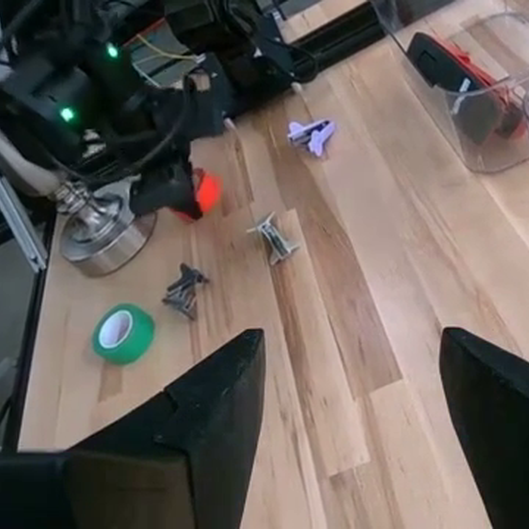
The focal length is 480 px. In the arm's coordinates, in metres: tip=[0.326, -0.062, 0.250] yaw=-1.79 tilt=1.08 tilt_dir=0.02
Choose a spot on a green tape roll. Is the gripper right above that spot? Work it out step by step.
Green tape roll: at (124, 332)
Where the gripper would land: below the image
Offset right in the image: about -0.330 m
Offset up in the image: about 0.202 m
Image right, in the arm's axes = (cos(yaw), sin(yaw)) = (cos(-1.79), sin(-1.79)) = (-0.217, -0.976)
Image up, in the arm's axes = (-sin(yaw), cos(yaw)) = (0.976, -0.217)
Move = offset right * image right + offset up * image up = -0.330 * (-0.217, -0.976) + 0.202 * (0.976, -0.217) = (0.269, 0.278) m
Target = tip + move = (0.326, -0.062) + (0.269, 0.278) = (0.595, 0.216) m
Distance to move = sqrt(0.269^2 + 0.278^2) = 0.387 m
Lined up (within 0.02 m)? 0.387 >= 0.02, so no
